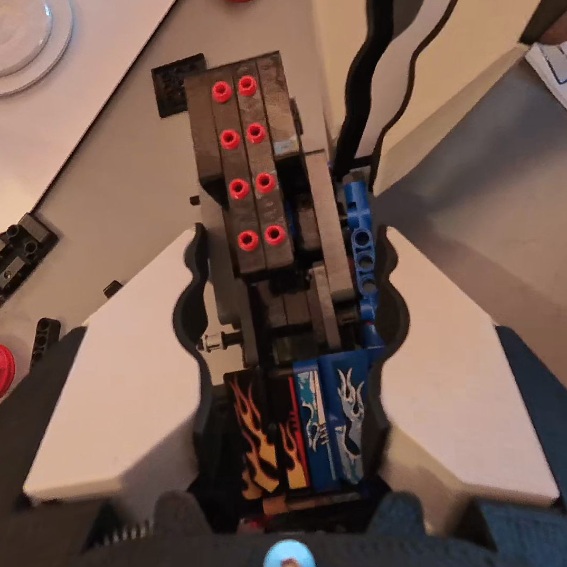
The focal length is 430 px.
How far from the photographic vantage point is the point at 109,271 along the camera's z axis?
224 millimetres

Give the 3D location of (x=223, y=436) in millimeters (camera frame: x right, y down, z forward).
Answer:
(-20, 49, 139)

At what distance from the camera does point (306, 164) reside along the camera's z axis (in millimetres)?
147

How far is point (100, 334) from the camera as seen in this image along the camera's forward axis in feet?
0.294

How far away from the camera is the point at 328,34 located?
0.126 metres

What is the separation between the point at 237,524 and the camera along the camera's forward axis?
141mm

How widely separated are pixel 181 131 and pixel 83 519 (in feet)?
0.704

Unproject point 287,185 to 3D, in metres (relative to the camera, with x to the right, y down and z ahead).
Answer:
(0.001, -0.034, 0.142)

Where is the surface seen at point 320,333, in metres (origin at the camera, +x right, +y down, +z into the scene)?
(0.012, 0.016, 0.143)

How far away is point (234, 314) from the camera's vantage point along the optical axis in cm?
14.5

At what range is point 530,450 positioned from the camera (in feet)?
0.217

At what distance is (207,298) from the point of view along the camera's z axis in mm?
212

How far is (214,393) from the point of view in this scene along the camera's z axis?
0.479 ft
